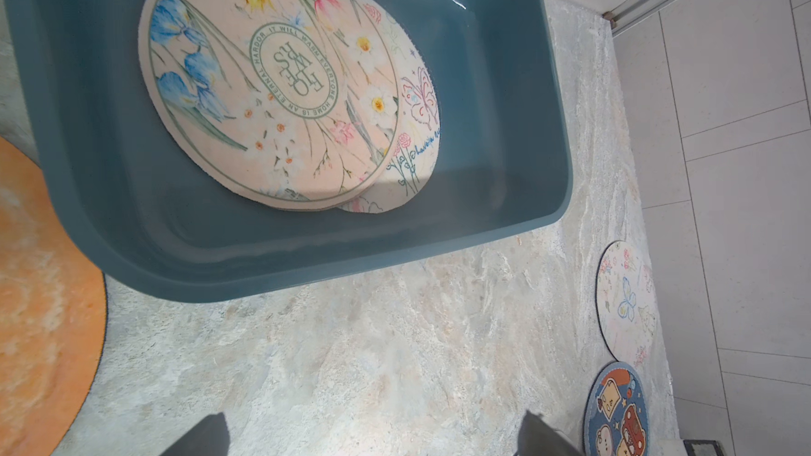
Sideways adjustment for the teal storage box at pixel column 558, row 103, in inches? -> right by 6.3
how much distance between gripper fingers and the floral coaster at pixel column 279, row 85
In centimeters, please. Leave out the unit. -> 19.7
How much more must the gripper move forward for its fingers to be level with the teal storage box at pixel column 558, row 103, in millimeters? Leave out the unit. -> 232
